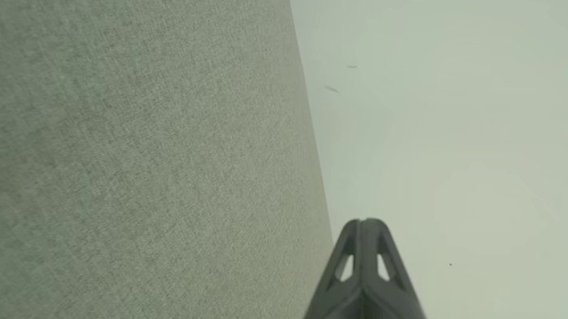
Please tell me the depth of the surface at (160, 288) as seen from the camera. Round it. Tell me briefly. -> Seen from the camera, the surface at (160, 288) lies at a depth of 8 inches.
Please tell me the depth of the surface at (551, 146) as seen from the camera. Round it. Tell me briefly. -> Seen from the camera, the surface at (551, 146) lies at a depth of 20 inches.
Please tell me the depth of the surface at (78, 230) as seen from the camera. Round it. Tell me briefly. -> Seen from the camera, the surface at (78, 230) lies at a depth of 6 inches.
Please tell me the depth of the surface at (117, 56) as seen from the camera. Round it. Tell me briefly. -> Seen from the camera, the surface at (117, 56) lies at a depth of 8 inches.
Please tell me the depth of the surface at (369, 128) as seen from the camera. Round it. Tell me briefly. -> Seen from the camera, the surface at (369, 128) lies at a depth of 24 inches.
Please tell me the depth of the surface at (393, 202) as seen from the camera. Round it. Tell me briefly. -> Seen from the camera, the surface at (393, 202) lies at a depth of 25 inches.
